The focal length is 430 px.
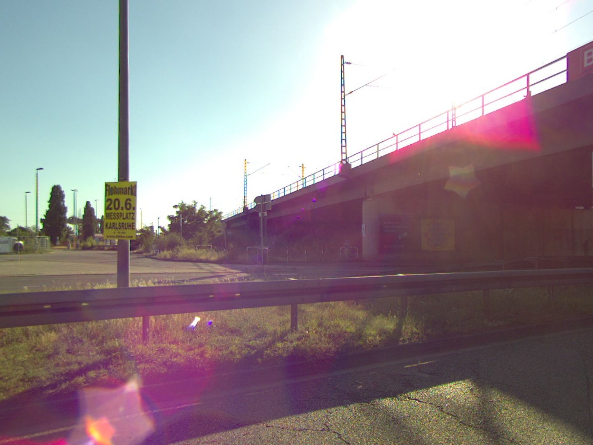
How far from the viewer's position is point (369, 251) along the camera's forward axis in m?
32.7

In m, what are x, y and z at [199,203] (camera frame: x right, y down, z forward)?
(-13.54, -2.57, 58.75)

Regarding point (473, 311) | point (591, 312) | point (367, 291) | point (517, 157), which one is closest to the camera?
point (367, 291)

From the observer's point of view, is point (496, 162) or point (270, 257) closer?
point (496, 162)

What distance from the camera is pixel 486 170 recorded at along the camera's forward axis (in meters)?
23.3

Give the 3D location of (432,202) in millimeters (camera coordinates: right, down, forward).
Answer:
(11092, -1527, 35270)

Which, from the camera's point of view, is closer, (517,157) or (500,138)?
(517,157)

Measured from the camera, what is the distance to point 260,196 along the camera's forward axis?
2075 centimetres

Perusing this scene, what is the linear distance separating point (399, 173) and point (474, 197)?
1269 centimetres

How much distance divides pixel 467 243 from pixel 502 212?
200 inches

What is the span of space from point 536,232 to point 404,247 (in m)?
15.6

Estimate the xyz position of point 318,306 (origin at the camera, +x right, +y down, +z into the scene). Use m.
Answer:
(0.40, 1.45, 7.66)

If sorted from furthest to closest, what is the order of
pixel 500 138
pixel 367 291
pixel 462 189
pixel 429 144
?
pixel 462 189
pixel 429 144
pixel 500 138
pixel 367 291

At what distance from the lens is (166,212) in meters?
56.0

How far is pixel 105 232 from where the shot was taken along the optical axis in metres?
6.75

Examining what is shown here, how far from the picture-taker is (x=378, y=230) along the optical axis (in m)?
32.8

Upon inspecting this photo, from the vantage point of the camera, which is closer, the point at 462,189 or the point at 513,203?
the point at 462,189

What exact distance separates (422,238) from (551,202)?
20468 millimetres

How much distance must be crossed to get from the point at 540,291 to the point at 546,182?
22562mm

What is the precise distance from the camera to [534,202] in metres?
41.9

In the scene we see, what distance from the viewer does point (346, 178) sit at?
36.8m

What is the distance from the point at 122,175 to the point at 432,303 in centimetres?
598

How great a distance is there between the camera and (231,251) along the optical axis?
29540 mm
